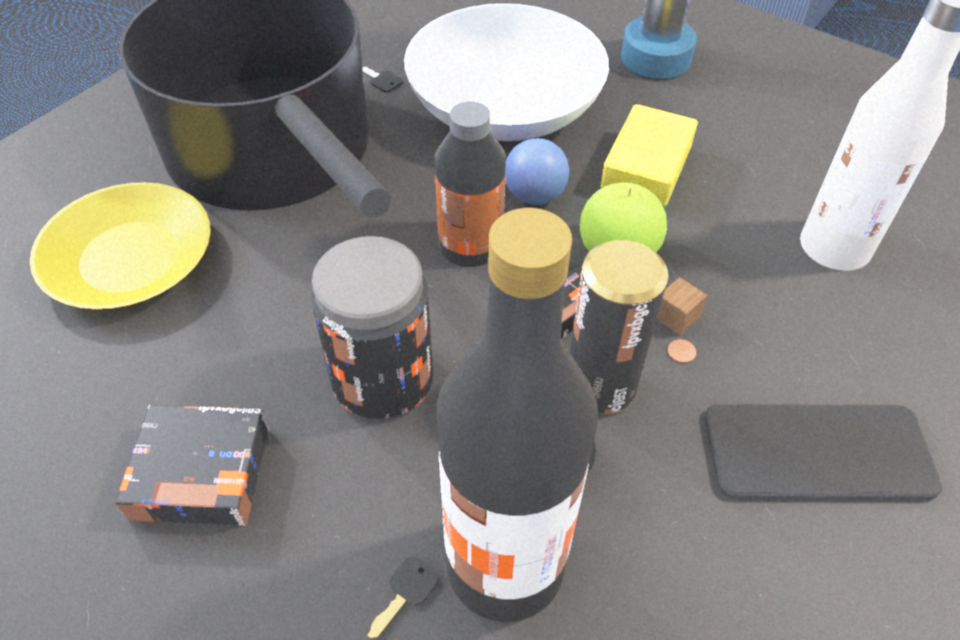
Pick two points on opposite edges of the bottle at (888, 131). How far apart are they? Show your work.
Physical span ≈ 5.9 cm
Endpoints: (855, 113), (928, 152)
Apparent span = sqrt((928 - 855)^2 + (152 - 113)^2) = 83 px
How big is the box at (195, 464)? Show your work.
Physical span ≈ 8.4 cm
Endpoints: (129, 462), (259, 467)
Apparent span = sqrt((259 - 129)^2 + (467 - 462)^2) = 130 px
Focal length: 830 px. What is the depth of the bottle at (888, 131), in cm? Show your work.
Distance from the camera = focal length * physical span / apparent span = 830 * 5.9 / 83 = 59.0 cm
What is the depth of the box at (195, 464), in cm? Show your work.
Distance from the camera = focal length * physical span / apparent span = 830 * 8.4 / 130 = 53.6 cm
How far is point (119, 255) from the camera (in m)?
0.697
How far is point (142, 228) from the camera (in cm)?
71.7
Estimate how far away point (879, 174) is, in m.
0.617
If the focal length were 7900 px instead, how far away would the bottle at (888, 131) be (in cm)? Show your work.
Distance from the camera = focal length * physical span / apparent span = 7900 * 5.9 / 83 = 561.6 cm
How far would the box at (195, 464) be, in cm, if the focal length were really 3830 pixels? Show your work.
Distance from the camera = focal length * physical span / apparent span = 3830 * 8.4 / 130 = 247.5 cm
